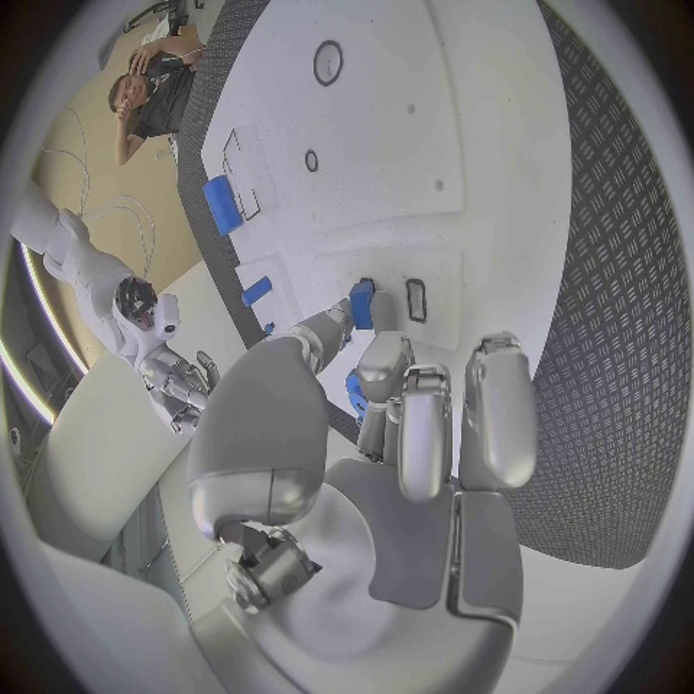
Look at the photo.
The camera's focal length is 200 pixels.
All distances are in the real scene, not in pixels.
the spot at <240, 315> / the spot at <307, 275> distance	38.2cm
more remote of the spot at <330, 185> and the spot at <307, 275>	The spot at <307, 275>
farther from camera (the spot at <198, 256> vs the spot at <292, 304>)	The spot at <198, 256>
lens-to-spot at <315, 142> distance	9.3cm
